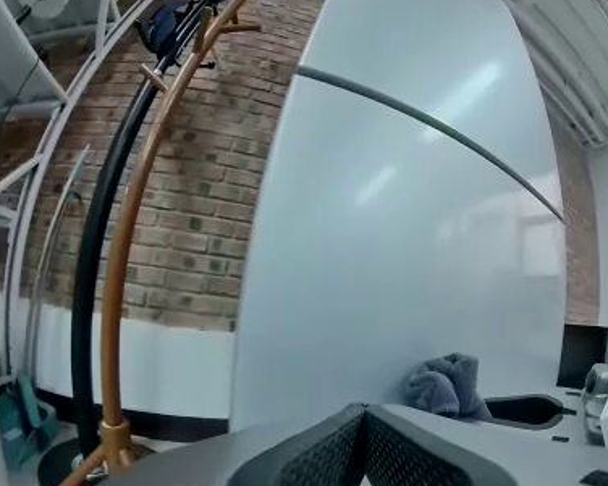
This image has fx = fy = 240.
> Quick one: point [574, 276] or point [248, 222], which is farther out from the camera?
point [574, 276]
> Tell me the distance from the viewpoint to point [539, 218]. Report lengths in inches. Number only.
10.4
> How much distance separates the camera from point [261, 420]? Report lengths in inches. Number only.
6.0
> Depth to point [571, 244], please. Report lengths in inches. Number only.
49.0
> What's the distance to point [392, 183] from the camera position? Report lengths in inches. Number only.
8.1
> Can you tell how far point [497, 396] is from the camera? Report lengths in inches. Number only.
7.7
